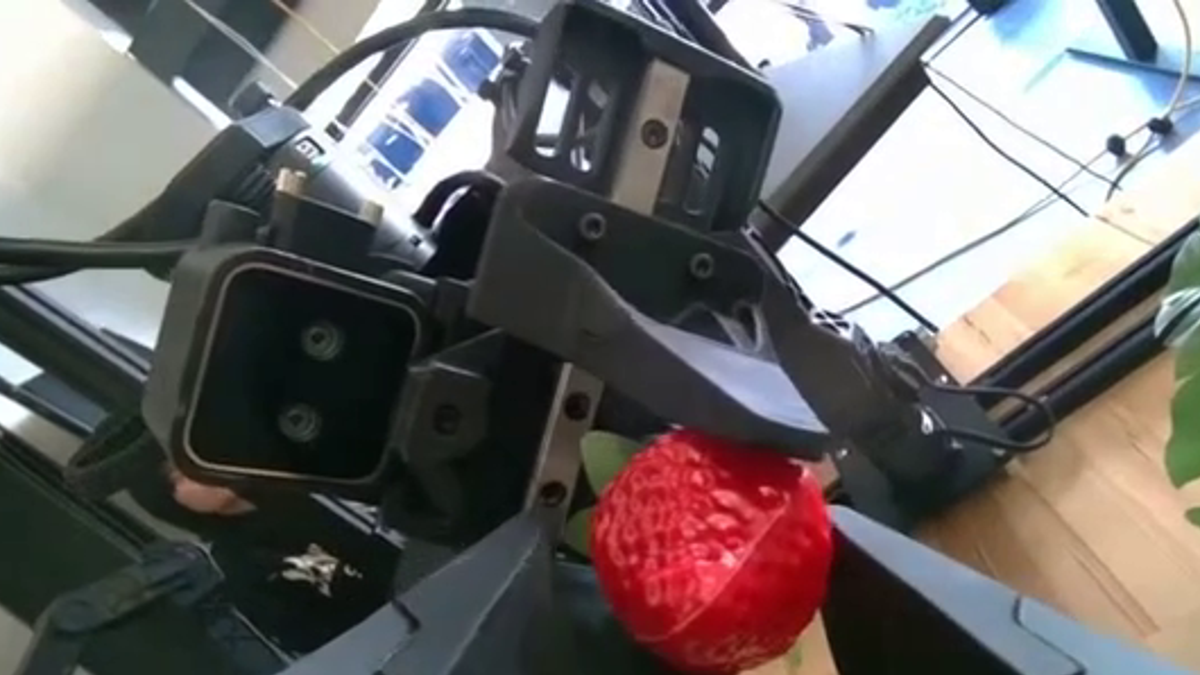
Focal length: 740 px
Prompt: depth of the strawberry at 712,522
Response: Looks like 3.5 in.

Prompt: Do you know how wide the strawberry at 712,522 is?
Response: 1.2 in or so.

